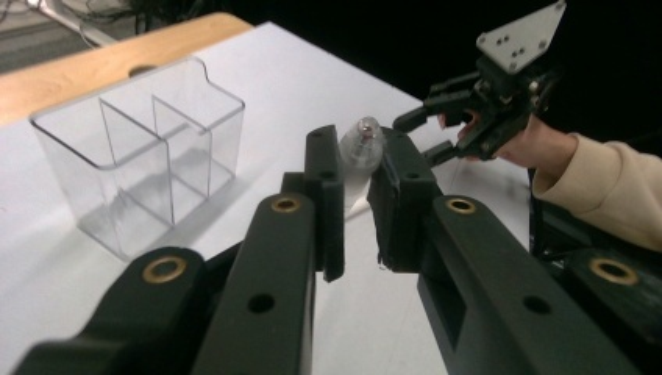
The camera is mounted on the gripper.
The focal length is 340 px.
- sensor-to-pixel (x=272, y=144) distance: 38.7 cm.
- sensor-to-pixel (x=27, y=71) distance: 38.4 cm.
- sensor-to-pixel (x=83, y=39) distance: 143.6 cm.
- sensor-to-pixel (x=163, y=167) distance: 22.5 cm.
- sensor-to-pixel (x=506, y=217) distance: 41.5 cm.
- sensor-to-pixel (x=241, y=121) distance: 28.6 cm.
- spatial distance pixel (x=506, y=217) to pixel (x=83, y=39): 176.4 cm.
